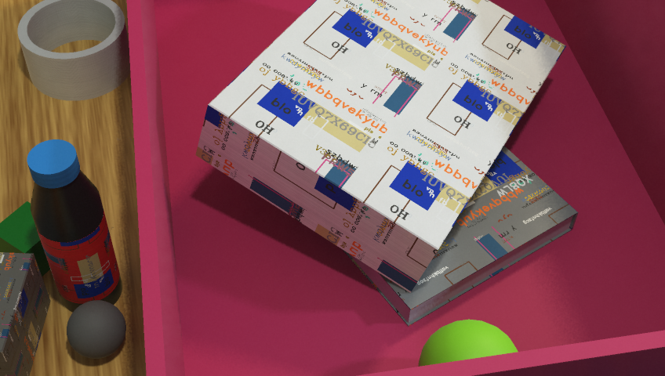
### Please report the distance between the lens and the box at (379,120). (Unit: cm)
around 67.4 cm

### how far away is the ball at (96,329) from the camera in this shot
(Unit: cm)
around 62.0 cm

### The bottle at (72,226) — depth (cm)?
around 59.7 cm

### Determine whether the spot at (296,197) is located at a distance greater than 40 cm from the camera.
yep

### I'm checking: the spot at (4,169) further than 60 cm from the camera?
yep

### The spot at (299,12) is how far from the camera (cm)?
around 90.3 cm

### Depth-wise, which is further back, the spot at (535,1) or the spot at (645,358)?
the spot at (535,1)

